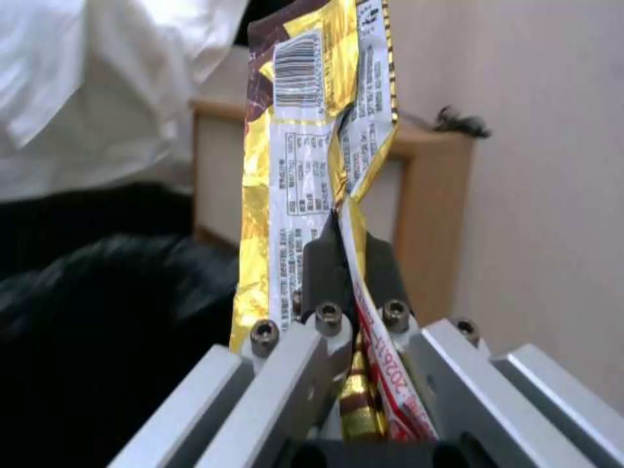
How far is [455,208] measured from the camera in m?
0.526

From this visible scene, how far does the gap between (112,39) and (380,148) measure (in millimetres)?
396

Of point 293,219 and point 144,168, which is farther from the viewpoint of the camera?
point 144,168

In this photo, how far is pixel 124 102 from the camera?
1.353ft

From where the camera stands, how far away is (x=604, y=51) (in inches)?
20.19

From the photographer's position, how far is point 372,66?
139mm

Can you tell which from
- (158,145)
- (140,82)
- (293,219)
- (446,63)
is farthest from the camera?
(446,63)

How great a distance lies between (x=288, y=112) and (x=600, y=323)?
691mm

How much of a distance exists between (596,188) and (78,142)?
0.805 metres

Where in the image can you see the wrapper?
(305, 149)

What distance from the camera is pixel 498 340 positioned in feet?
2.195

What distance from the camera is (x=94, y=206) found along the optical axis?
541 millimetres

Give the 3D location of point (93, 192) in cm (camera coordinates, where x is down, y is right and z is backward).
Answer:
(-5.5, -37.0, -52.8)

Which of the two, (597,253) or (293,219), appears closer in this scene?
(293,219)

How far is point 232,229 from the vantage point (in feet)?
1.673

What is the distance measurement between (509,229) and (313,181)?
0.624m

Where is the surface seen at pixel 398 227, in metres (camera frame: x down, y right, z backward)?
(-0.007, 0.094, -0.345)

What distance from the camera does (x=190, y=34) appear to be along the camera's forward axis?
616mm
